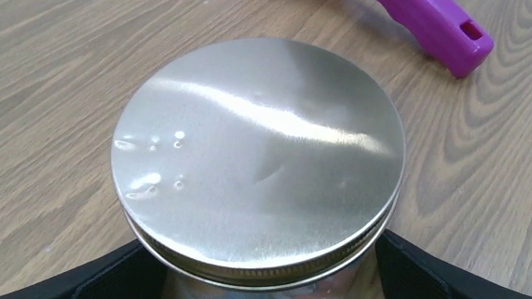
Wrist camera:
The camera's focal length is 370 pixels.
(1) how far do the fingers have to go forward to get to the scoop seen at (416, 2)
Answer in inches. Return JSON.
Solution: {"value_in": 5.3}
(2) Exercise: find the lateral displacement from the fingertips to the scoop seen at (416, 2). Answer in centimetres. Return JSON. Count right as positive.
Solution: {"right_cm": 8.1}
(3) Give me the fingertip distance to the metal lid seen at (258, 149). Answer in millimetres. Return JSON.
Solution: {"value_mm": 59}
